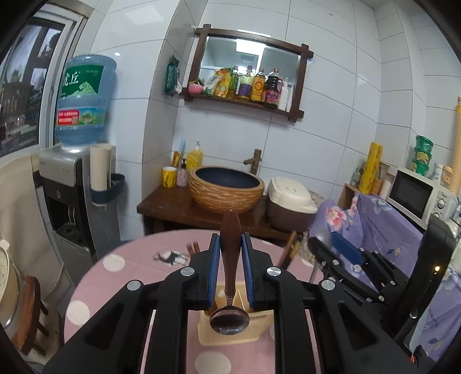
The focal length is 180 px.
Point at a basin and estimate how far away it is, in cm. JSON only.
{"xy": [218, 188], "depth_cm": 73.4}
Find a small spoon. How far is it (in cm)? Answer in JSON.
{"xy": [229, 240], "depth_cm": 11.4}
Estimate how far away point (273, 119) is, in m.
1.029
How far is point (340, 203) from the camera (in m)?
1.195
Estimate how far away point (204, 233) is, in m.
0.655
